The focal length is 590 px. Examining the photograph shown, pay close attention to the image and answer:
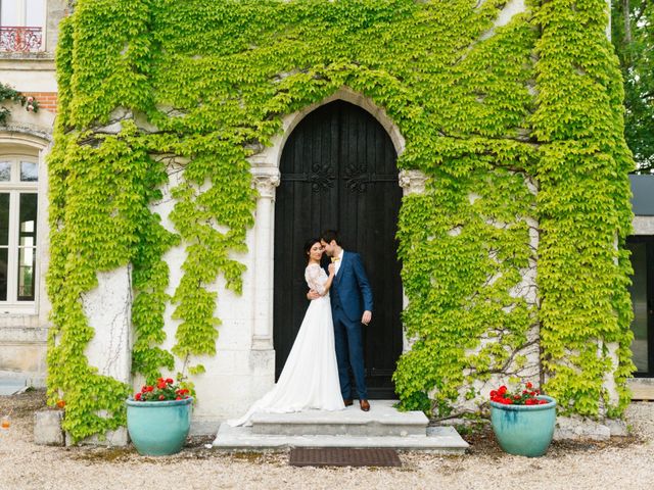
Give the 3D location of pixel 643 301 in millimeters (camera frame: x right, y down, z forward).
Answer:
(5095, 914, 9547)

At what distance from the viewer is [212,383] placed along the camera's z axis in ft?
21.8

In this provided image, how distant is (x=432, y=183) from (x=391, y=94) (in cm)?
110

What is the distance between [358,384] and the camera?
253 inches

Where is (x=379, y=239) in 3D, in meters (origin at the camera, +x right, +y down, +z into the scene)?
(0.63, -0.07, 7.09)

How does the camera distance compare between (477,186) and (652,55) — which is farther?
(652,55)

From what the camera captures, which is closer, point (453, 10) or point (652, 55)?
point (453, 10)

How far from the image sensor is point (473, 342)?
6.57m

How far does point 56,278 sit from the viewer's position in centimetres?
652

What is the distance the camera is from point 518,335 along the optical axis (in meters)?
6.60

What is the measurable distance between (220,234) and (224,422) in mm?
2083

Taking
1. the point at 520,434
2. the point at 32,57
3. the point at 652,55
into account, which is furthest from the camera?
the point at 652,55

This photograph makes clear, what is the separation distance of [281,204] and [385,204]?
1.25 meters

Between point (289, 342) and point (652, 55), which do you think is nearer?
point (289, 342)

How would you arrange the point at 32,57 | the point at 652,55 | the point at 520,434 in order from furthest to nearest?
the point at 652,55, the point at 32,57, the point at 520,434

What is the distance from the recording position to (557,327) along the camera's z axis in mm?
6418

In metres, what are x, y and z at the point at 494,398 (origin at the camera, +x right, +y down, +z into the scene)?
(1.66, 1.52, 5.88)

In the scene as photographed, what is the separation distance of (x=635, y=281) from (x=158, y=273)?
7516 millimetres

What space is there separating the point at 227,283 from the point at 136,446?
6.30 ft

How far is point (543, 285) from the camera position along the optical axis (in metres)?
6.53

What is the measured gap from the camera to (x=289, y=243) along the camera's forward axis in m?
7.07

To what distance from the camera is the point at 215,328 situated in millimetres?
6695

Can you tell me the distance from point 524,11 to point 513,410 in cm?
445
